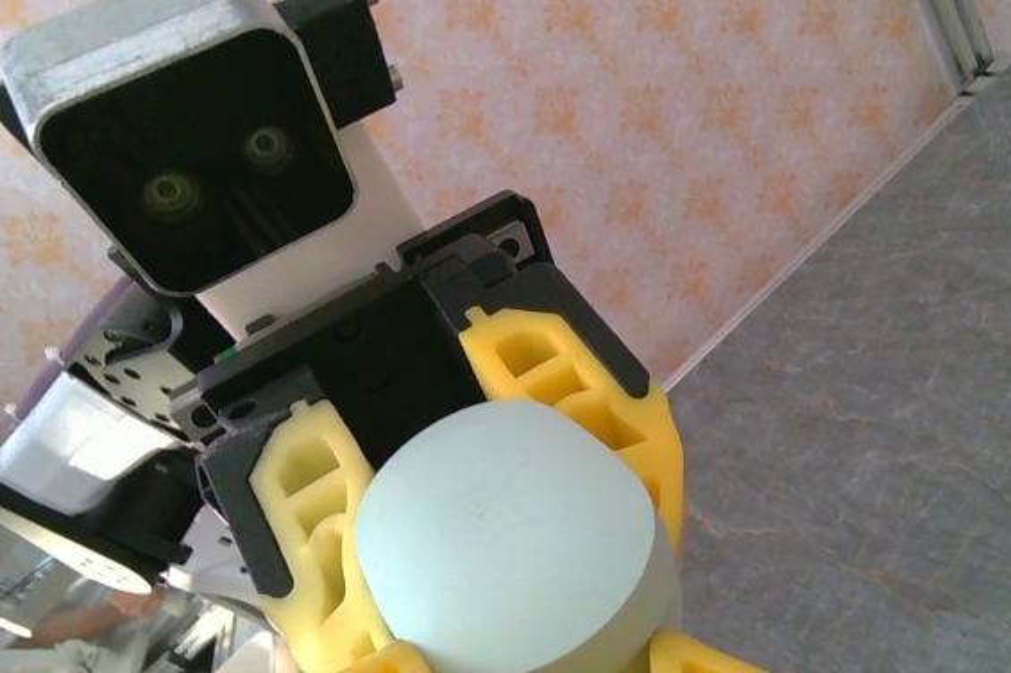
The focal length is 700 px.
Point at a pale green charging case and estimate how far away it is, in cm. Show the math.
Location: (510, 559)
Edges: (422, 653), (643, 486)
Apparent size = sqrt((643 - 422)**2 + (653 - 486)**2) = 277 px
True size ~ 3.5 cm
Distance from the camera = focal length * true size / apparent size = 700 * 3.5 / 277 = 8.8 cm
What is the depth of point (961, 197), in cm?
65.6
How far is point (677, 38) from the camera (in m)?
0.706
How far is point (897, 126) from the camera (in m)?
0.820
